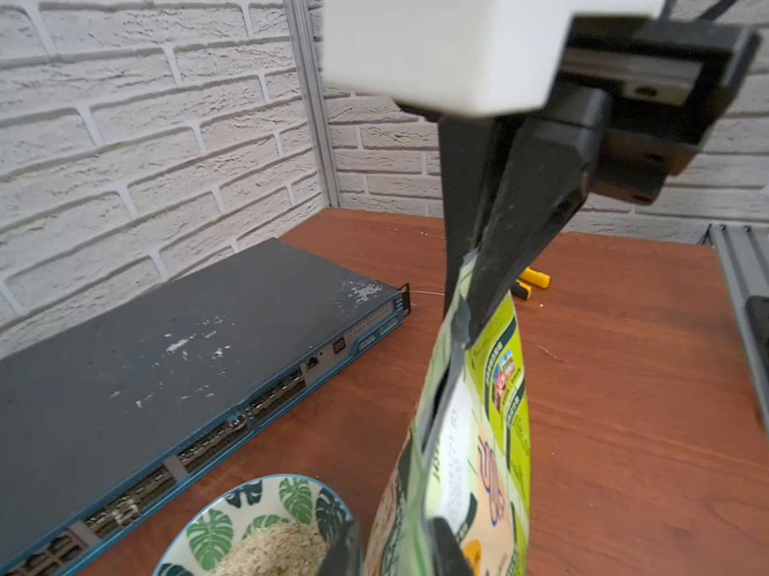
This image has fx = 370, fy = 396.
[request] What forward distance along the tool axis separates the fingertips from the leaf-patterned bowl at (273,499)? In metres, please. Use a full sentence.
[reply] Looking down the gripper's axis, the fingertips are behind the leaf-patterned bowl at (273,499) by 0.112 metres.
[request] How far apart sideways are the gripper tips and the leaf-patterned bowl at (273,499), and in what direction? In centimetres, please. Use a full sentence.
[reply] Taken left-right from the claw, the leaf-patterned bowl at (273,499) is located 8.3 centimetres to the left.
